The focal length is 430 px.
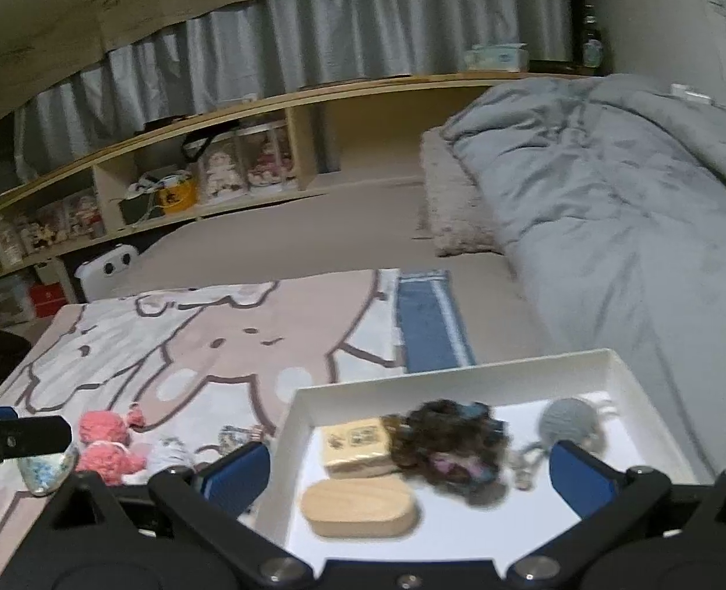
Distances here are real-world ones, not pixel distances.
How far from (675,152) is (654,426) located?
0.530 m

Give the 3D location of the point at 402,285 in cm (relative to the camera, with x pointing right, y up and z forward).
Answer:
(6.0, 1.5, 66.5)

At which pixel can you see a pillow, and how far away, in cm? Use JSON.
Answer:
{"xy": [450, 207], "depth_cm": 81.8}

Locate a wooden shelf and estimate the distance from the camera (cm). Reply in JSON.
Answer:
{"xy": [302, 148], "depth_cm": 120.6}

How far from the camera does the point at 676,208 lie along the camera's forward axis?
44.1 cm

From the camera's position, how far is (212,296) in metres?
0.731

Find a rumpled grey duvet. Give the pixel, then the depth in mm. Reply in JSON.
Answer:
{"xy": [695, 236], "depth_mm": 369}

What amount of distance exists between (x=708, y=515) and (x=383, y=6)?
4.955 ft

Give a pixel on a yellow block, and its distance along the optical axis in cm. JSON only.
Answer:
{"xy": [356, 447], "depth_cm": 35.4}

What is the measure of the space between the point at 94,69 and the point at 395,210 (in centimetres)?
139.0

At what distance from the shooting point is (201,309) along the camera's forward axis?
701mm

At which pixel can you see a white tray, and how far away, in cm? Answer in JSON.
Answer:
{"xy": [462, 385], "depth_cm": 39.4}

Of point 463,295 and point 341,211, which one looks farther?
point 341,211

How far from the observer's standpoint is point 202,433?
0.441 m

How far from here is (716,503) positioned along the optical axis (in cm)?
5.4

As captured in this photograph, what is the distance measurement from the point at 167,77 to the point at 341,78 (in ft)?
2.237

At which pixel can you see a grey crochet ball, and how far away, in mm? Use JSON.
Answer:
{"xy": [570, 423], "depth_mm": 302}

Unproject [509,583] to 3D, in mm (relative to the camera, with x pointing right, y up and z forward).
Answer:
(19, -40, 48)

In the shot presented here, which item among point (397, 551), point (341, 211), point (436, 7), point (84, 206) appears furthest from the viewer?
point (84, 206)

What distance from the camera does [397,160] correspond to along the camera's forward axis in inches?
53.98

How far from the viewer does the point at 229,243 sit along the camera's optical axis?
998 millimetres

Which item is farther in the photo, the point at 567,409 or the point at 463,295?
the point at 463,295

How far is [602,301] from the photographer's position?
0.417 metres
